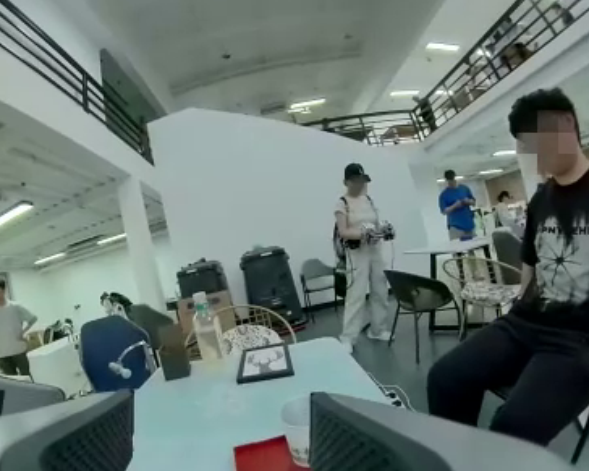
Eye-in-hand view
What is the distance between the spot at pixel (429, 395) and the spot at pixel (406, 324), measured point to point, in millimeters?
Estimated: 1755mm.
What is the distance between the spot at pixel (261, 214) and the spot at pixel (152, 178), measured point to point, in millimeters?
Estimated: 1774mm.
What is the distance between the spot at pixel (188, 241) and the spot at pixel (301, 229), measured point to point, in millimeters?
Estimated: 1607mm.
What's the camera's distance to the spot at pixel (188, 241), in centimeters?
The camera is 325.8cm from the spot at pixel (188, 241).
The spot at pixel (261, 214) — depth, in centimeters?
342.8cm.
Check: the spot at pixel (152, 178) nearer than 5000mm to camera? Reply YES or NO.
YES
